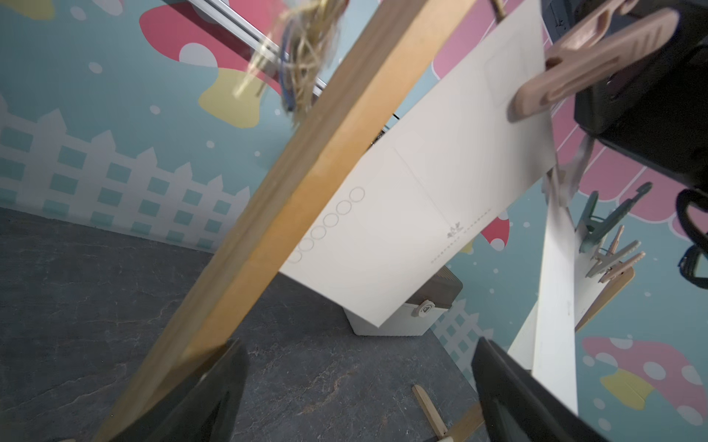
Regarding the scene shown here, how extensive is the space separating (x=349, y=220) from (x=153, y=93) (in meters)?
0.494

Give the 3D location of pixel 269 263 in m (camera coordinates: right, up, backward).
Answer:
(-0.026, -0.013, -0.072)

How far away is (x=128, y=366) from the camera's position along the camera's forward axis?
31.1cm

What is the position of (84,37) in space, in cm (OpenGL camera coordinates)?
(-39.6, 24.0, -35.7)

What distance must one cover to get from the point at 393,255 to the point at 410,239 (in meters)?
0.014

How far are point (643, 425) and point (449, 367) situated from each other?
0.407 meters

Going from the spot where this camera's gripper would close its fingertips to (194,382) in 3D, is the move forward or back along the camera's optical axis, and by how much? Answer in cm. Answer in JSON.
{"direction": "back", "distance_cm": 2.4}

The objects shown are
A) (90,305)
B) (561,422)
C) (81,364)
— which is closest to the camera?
(561,422)

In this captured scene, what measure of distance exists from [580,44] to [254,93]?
19.72 inches

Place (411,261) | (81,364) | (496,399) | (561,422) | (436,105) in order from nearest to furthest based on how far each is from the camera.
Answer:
(561,422) → (496,399) → (436,105) → (411,261) → (81,364)

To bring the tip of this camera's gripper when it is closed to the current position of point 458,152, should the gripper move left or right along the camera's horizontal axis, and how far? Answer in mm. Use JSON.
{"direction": "right", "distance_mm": 52}

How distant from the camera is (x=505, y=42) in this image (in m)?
0.103

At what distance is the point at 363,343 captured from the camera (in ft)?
2.013

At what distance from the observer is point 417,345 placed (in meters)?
0.759

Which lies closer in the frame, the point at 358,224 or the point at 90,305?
the point at 358,224

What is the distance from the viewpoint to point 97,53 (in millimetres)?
370

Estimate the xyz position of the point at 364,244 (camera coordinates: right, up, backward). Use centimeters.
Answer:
(0.4, -1.5, -13.3)

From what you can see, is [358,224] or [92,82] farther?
[92,82]

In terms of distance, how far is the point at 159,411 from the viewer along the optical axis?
0.202 ft

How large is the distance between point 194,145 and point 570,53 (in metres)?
0.558

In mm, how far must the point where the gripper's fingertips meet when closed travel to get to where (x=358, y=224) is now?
55

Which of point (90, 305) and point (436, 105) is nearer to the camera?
point (436, 105)

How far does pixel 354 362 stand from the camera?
0.549 meters

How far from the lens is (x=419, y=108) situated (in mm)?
108

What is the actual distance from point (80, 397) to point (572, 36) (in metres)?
0.507

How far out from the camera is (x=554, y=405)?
0.064m

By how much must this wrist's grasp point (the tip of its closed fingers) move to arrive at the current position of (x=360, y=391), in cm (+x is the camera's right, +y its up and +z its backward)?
(0.6, -28.3, -40.1)
